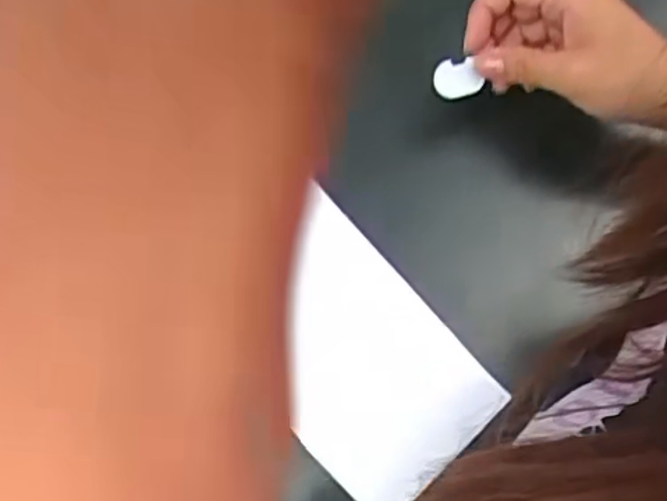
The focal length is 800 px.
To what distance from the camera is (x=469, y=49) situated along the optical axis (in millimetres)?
445

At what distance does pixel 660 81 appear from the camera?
0.40 meters

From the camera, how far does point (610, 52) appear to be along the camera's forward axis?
39.8cm

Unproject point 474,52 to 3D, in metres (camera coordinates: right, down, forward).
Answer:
(0.079, -0.111, 0.445)

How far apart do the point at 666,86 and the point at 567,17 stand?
0.205 ft

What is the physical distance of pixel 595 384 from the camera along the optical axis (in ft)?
1.01

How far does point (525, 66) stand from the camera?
42.6cm

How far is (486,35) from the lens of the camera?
439mm

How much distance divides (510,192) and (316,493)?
227 mm

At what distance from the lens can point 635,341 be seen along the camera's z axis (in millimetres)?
316

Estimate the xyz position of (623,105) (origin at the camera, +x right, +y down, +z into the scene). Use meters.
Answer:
(0.153, -0.077, 0.410)

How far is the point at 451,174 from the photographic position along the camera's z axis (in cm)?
50.3

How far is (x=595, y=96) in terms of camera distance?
41.1 cm

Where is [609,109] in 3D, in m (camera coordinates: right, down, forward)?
(0.147, -0.075, 0.414)
